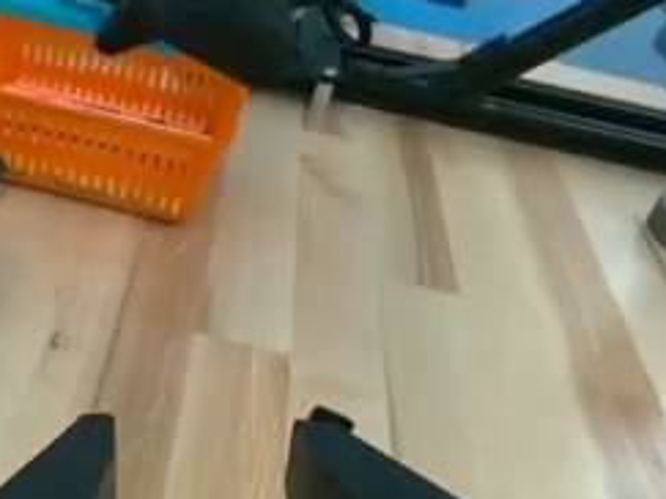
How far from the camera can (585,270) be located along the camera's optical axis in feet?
1.778

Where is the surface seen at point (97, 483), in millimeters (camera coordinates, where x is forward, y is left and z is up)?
(80, 22, -22)

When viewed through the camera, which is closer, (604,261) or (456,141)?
(604,261)

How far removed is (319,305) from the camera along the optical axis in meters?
0.440

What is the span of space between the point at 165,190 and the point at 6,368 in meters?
0.141

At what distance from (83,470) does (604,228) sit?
0.542 meters

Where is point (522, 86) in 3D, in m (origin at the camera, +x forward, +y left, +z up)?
(0.712, -0.133, 0.119)

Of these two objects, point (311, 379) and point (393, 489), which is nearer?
point (393, 489)

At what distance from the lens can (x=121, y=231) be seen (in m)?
0.443

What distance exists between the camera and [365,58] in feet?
2.272

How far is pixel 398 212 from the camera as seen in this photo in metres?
0.542

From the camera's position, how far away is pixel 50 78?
0.521 m

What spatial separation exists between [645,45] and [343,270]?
2.282m

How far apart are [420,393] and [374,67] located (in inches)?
12.26

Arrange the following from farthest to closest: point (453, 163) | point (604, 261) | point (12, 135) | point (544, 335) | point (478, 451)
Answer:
1. point (453, 163)
2. point (604, 261)
3. point (544, 335)
4. point (12, 135)
5. point (478, 451)

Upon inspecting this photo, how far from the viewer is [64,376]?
13.65 inches

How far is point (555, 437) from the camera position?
1.346 feet

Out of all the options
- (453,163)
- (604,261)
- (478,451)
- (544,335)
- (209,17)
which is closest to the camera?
(209,17)

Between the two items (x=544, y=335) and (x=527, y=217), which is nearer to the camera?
(x=544, y=335)

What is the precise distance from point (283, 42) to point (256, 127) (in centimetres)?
23.3

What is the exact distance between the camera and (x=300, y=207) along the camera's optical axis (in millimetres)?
514

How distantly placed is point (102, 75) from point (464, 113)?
26.6 centimetres

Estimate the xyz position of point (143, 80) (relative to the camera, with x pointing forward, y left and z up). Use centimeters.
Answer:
(52.2, 11.2, 10.0)
